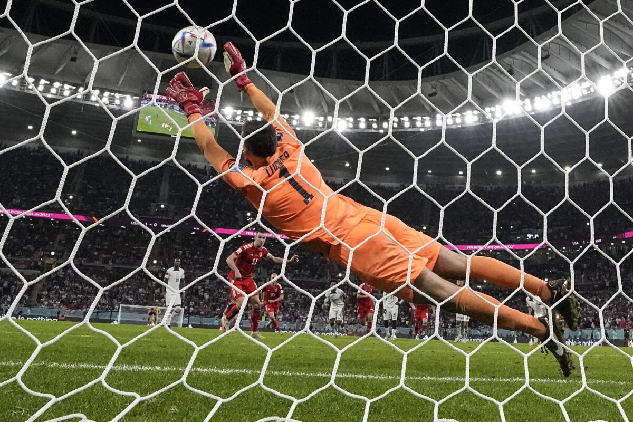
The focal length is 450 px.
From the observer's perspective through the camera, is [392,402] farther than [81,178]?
No

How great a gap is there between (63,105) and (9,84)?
1658mm

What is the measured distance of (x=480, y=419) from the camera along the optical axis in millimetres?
1730

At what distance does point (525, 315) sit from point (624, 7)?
11529 mm

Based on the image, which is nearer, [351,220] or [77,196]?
[351,220]

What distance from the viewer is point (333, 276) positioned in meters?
17.0

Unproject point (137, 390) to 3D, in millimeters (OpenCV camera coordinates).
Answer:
(-760, 762, 1899)

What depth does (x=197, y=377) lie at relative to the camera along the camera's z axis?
223 centimetres

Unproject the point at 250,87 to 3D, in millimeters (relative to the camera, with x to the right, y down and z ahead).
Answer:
(-360, -672, 2424)

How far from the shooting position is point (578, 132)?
14133 mm

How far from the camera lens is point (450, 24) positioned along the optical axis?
32.2 feet

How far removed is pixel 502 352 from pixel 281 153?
4.09m

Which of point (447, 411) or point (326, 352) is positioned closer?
point (447, 411)

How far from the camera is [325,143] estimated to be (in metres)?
16.9

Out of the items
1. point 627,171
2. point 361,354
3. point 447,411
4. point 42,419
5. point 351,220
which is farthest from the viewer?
point 627,171

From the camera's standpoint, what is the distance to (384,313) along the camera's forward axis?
28.9 ft

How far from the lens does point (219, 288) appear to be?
1619 cm

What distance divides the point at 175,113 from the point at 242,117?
3931 millimetres

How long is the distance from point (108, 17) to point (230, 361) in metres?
12.5

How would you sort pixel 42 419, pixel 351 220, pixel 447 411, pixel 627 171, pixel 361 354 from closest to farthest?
pixel 42 419, pixel 447 411, pixel 351 220, pixel 361 354, pixel 627 171

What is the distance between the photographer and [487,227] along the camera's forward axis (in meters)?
17.8

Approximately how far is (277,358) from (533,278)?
1935mm

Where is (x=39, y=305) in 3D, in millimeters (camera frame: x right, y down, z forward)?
(-8571, 2928, 13797)
